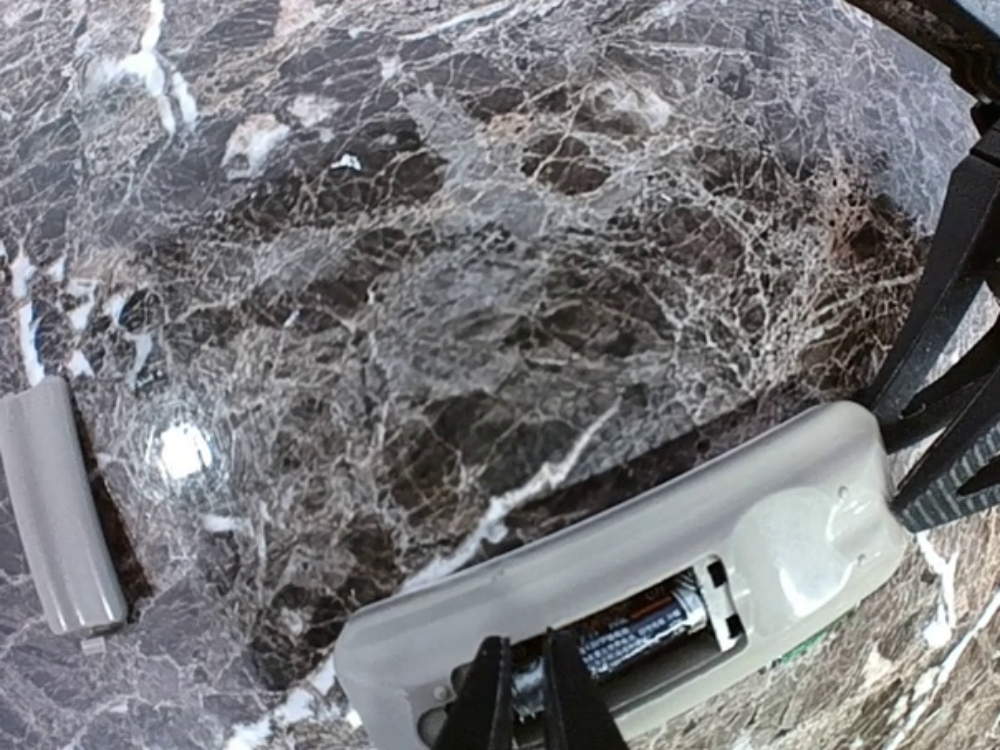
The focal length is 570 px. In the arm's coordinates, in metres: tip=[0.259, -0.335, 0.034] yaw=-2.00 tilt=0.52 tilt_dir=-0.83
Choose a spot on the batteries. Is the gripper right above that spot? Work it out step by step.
Batteries: pixel (654, 631)
Where the gripper would land: (505, 610)
Gap right in the picture ≈ 0.025 m
Gap up in the picture ≈ 0.000 m
Picture right, in the arm's axes = (cos(yaw), sin(yaw)) = (cos(-2.00), sin(-2.00)) = (-0.416, -0.909)
Picture up, in the arm's axes = (-sin(yaw), cos(yaw)) = (0.909, -0.416)
Move = gap right · picture right + gap up · picture up = 0.025 · (-0.416, -0.909) + 0.000 · (0.909, -0.416) = (-0.010, -0.023) m
Goal = tip + move = (0.259, -0.335) + (-0.010, -0.023) = (0.249, -0.358) m
Distance to move = √((-0.010)² + (-0.023)²) = 0.025 m
Lined up (within 0.02 m)? 0.025 ≥ 0.02, so no
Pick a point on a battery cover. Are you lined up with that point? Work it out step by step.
Battery cover: pixel (58, 510)
Where the gripper would land: (505, 610)
Gap right in the picture ≈ -0.099 m
Gap up in the picture ≈ 0.023 m
Picture right, in the arm's axes = (cos(yaw), sin(yaw)) = (cos(-2.00), sin(-2.00)) = (-0.416, -0.909)
Picture up, in the arm's axes = (-sin(yaw), cos(yaw)) = (0.909, -0.416)
Move = gap right · picture right + gap up · picture up = -0.099 · (-0.416, -0.909) + 0.023 · (0.909, -0.416) = (0.062, 0.080) m
Goal = tip + move = (0.259, -0.335) + (0.062, 0.080) = (0.321, -0.255) m
Distance to move = √(0.062² + 0.080²) = 0.101 m
Lined up (within 0.02 m)? 0.101 ≥ 0.02, so no
